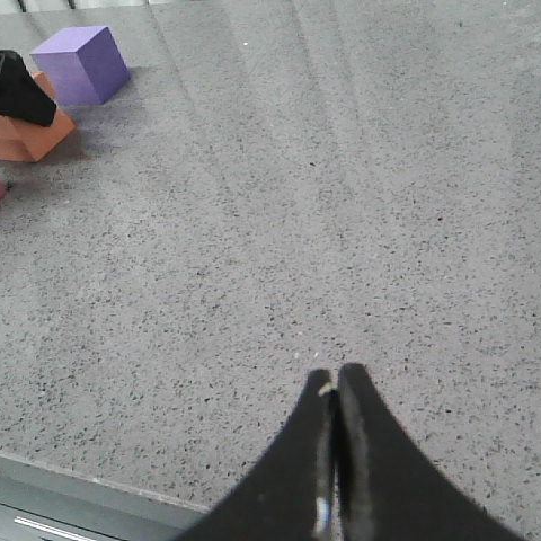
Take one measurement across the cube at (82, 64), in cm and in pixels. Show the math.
Actual size ≈ 8.7 cm
Opposite edges: (63, 30), (103, 101)
Size in the image = √((103 - 63)² + (101 - 30)²) = 81 px
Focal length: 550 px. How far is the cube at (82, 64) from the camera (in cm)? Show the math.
Distance from the camera = focal length × actual size / size in the image = 550 × 8.7 / 81 = 59.1 cm
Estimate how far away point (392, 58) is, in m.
0.562
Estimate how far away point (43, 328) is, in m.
0.374
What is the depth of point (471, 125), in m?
0.453
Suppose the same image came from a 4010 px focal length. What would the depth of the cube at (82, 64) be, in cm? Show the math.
Distance from the camera = focal length × actual size / size in the image = 4010 × 8.7 / 81 = 430.7 cm
